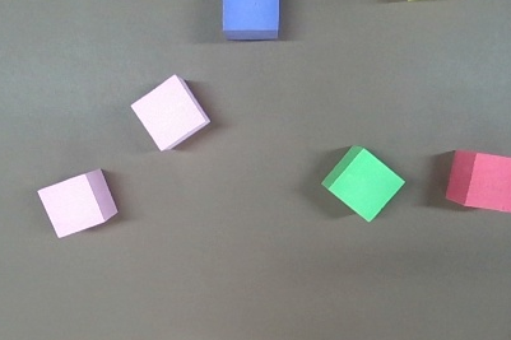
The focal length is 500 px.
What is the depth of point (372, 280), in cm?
63.8
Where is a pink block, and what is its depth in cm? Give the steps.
Pixel: (78, 204)
Edge pixels: (47, 215), (108, 192)
Size in pixels = sqrt((108 - 47)^2 + (215 - 192)^2) = 65 px
Actual size ≈ 7.6 cm
Distance = focal length * actual size / size in pixels = 500 * 7.6 / 65 = 58.5 cm
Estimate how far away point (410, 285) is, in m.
0.638
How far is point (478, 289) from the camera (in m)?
0.636
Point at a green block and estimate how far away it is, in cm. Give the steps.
Pixel: (358, 181)
Edge pixels: (345, 203), (380, 162)
Size in pixels = sqrt((380 - 345)^2 + (203 - 162)^2) = 54 px
Actual size ≈ 5.9 cm
Distance = focal length * actual size / size in pixels = 500 * 5.9 / 54 = 54.6 cm
